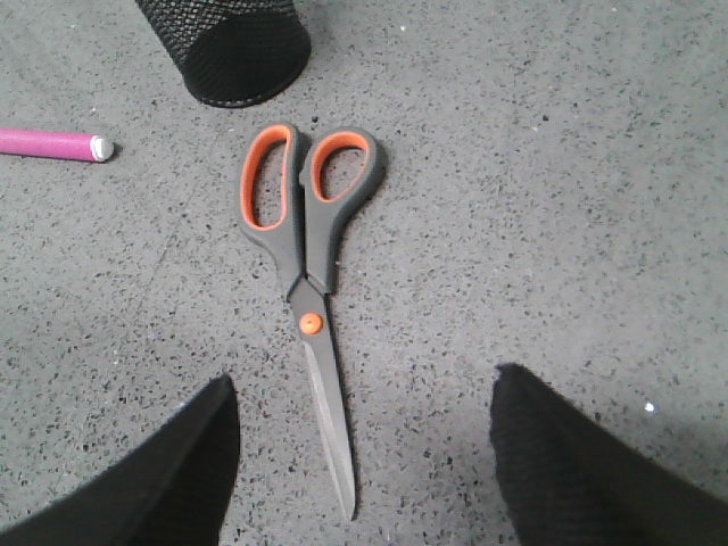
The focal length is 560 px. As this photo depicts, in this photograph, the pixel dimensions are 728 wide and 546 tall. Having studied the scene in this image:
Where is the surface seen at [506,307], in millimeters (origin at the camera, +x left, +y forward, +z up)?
(-60, 242, -20)

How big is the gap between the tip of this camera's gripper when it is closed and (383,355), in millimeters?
126

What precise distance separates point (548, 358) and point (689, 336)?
0.180 ft

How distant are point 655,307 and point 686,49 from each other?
0.496 feet

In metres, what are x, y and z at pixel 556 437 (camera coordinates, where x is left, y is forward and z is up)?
(-0.028, 0.084, -0.026)

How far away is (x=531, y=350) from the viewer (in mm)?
231

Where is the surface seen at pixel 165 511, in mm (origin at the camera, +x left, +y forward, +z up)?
(27, 74, -33)

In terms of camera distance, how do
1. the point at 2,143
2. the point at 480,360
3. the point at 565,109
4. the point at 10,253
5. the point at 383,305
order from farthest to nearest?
the point at 2,143 > the point at 10,253 > the point at 565,109 > the point at 383,305 > the point at 480,360

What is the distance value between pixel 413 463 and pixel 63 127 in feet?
0.986

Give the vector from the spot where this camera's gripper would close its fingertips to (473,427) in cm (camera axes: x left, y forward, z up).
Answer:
(-4.1, 10.4, -3.4)

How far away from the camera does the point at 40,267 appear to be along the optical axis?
30.3 centimetres

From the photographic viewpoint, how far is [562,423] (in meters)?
0.088

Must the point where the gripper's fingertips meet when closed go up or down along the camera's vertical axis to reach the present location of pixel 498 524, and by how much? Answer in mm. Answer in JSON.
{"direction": "down", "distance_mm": 64}

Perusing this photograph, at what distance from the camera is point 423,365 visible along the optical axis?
237 millimetres

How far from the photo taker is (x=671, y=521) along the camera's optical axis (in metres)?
0.062

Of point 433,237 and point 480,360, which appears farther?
point 433,237

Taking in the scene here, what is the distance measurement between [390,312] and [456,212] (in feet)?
0.198

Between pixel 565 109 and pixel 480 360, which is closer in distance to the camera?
pixel 480 360

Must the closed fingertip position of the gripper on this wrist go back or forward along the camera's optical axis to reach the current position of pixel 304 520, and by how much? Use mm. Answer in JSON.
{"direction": "forward", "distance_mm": 100}

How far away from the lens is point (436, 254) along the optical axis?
262 mm

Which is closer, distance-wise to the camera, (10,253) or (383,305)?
(383,305)

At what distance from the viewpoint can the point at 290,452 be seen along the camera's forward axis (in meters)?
0.231

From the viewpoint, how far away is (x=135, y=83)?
0.364 metres

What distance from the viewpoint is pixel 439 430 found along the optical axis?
22.3 cm

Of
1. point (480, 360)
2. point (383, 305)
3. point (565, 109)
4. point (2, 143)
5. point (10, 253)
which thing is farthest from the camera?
point (2, 143)

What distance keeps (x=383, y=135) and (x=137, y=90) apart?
17.2 centimetres

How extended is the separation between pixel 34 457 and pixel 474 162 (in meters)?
0.248
